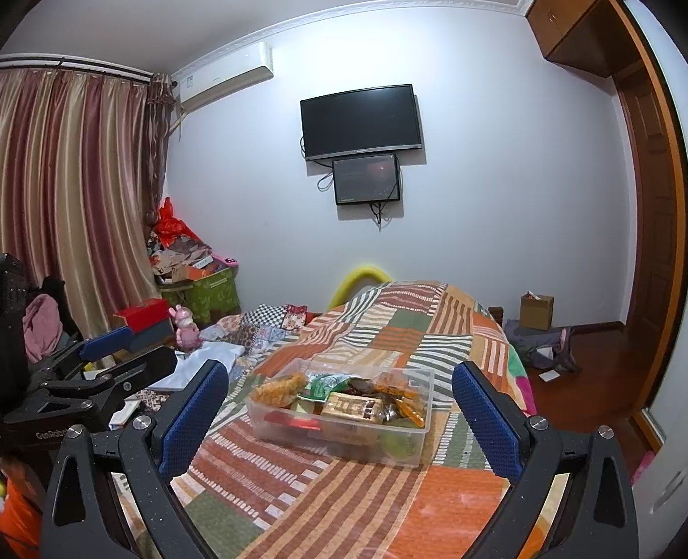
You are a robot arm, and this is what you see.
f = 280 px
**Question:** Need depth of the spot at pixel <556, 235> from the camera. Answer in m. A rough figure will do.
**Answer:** 1.42m

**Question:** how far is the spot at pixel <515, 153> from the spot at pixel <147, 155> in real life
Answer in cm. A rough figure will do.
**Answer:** 269cm

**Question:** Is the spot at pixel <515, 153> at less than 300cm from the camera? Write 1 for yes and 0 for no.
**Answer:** 1

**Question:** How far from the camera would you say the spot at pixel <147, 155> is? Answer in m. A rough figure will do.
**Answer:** 1.67m

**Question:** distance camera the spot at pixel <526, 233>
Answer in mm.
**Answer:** 1473mm

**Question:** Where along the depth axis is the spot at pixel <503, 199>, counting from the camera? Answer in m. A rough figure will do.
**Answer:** 1.46m

